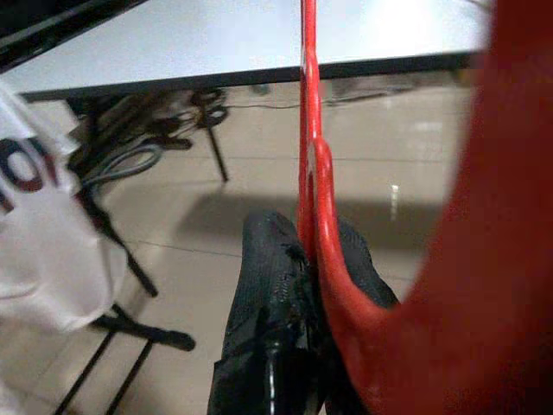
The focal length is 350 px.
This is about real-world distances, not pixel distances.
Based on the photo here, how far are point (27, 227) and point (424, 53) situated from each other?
0.663 m

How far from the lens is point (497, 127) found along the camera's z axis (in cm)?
6.3

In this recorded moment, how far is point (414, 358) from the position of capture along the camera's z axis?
0.068 meters

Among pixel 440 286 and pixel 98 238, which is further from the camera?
pixel 98 238

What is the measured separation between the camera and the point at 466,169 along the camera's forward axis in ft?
0.224

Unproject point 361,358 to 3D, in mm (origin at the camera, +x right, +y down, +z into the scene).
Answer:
(17, 31, 70)

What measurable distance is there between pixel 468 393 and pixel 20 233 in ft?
2.382

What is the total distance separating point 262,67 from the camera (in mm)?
385

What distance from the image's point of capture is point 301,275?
73 mm

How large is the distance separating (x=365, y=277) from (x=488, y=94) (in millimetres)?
44

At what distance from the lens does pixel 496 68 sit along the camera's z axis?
0.062 metres

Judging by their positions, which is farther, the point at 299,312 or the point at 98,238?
the point at 98,238

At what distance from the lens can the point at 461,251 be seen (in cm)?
6.6

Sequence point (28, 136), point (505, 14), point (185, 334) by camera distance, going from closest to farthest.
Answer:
point (505, 14), point (28, 136), point (185, 334)

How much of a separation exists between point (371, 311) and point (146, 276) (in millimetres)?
1070

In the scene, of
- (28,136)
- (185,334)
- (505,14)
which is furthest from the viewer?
(185,334)

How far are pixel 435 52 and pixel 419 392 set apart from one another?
33.3cm

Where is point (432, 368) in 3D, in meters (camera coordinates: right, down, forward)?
(0.030, 0.032, 0.067)

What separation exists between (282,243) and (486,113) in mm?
46

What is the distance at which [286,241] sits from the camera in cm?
7.6

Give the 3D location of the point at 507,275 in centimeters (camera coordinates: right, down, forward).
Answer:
(4.1, 1.3, 6.2)

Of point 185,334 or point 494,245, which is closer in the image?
point 494,245

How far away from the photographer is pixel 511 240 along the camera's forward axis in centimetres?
6.2
